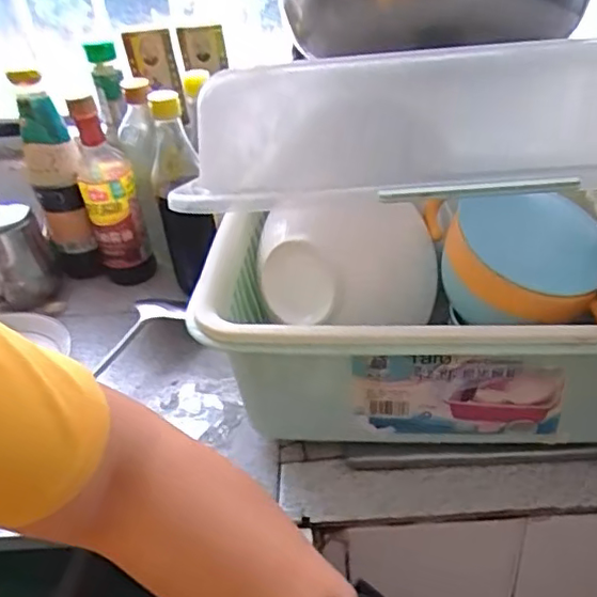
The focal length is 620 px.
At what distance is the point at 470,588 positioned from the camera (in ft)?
1.885

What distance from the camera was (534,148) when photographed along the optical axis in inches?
19.48

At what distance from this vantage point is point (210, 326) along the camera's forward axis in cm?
47.6

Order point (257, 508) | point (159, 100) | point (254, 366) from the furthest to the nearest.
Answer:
point (159, 100) > point (254, 366) > point (257, 508)

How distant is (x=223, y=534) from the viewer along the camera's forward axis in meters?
0.335

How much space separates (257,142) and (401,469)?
0.312m

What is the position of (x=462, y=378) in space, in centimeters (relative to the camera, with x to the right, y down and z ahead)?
(12.9, 6.3, 47.8)

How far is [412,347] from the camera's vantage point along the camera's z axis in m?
0.445

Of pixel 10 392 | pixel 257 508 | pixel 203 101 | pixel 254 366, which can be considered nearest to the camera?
pixel 10 392

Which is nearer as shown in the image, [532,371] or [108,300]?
[532,371]

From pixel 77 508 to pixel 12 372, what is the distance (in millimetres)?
90

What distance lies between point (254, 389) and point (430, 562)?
0.724 ft

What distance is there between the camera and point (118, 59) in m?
0.781

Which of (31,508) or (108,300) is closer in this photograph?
(31,508)

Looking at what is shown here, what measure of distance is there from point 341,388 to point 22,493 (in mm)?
281

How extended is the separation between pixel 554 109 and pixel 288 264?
0.243 metres

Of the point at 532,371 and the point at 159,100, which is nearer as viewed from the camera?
the point at 532,371

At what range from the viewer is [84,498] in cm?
32.6

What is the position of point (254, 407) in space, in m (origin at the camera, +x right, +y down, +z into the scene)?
(-0.038, 0.096, 0.557)

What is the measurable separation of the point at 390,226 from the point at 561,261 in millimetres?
153

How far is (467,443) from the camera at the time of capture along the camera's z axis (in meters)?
0.538

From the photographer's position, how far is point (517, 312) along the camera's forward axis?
0.462 m

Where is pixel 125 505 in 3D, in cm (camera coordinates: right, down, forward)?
(-8.8, 10.6, 32.9)
